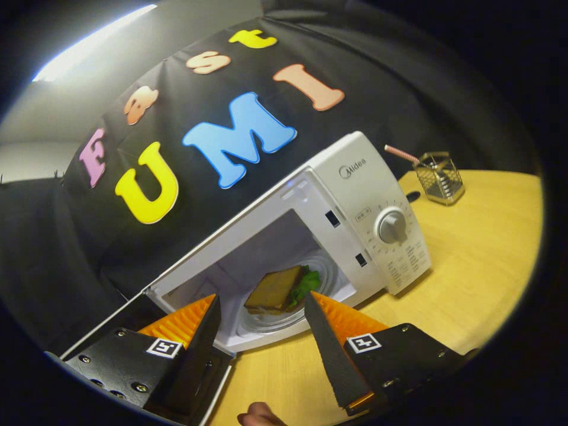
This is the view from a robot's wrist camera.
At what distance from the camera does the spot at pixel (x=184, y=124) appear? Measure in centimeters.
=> 61
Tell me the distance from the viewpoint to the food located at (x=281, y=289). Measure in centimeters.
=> 31
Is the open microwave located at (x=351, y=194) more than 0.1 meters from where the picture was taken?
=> Yes
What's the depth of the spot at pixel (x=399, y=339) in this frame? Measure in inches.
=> 2
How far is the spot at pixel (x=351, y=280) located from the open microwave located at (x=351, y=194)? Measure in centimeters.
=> 13
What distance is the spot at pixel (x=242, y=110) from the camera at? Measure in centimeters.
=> 60
